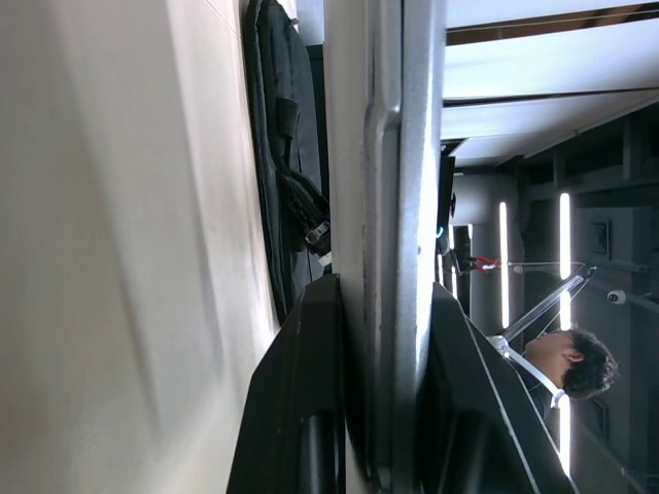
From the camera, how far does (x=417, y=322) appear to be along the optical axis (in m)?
0.060

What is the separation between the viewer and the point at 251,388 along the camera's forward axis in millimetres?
63

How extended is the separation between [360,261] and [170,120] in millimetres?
172

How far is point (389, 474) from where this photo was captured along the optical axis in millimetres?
66

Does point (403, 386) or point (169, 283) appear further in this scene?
point (169, 283)

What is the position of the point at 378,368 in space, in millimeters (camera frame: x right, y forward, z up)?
(7, 62, -19)

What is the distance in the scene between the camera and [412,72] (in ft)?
0.187

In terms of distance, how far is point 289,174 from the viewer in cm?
39.2

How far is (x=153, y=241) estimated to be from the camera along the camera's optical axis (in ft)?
0.554

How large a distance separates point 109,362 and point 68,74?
0.316ft

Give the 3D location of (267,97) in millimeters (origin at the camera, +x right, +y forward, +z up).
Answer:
(-58, 375, 136)

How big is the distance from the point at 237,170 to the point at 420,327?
0.269 m

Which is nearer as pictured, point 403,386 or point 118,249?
point 403,386

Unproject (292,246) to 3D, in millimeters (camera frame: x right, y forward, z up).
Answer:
(-37, 411, -2)

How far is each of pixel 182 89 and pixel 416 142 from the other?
197 millimetres

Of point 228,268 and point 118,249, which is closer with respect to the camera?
point 118,249

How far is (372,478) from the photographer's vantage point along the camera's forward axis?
0.221ft

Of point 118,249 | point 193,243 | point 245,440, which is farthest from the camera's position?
point 193,243

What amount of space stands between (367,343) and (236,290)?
21.7cm

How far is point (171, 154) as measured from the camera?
0.638ft

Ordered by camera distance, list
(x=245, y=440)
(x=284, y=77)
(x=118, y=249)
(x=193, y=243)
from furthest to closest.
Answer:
1. (x=284, y=77)
2. (x=193, y=243)
3. (x=118, y=249)
4. (x=245, y=440)

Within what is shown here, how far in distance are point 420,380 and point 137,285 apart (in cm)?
12.7

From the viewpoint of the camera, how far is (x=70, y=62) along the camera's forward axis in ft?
0.441
